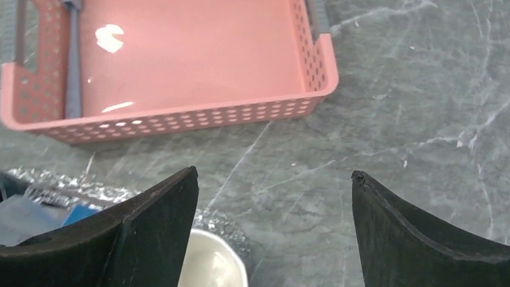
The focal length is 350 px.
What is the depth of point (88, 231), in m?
0.080
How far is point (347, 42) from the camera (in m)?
0.445
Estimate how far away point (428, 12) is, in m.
0.471
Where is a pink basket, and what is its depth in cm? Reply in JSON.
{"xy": [213, 55], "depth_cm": 41.8}
